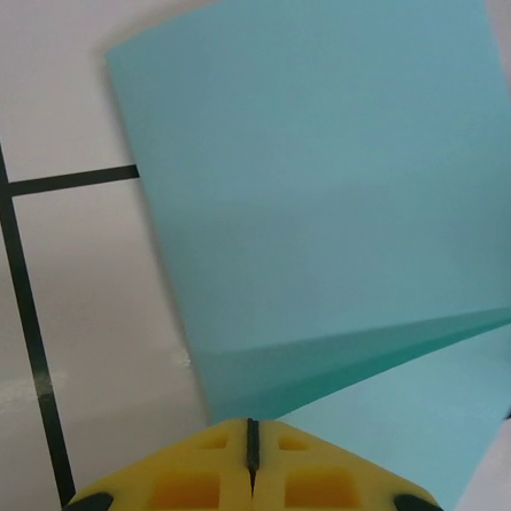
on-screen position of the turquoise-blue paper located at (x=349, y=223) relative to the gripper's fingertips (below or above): Above.
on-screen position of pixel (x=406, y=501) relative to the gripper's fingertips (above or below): Below.
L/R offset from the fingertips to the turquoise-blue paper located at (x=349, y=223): 3cm right.
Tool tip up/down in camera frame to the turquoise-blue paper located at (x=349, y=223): Up.
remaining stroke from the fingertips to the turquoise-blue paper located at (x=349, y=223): 7cm.
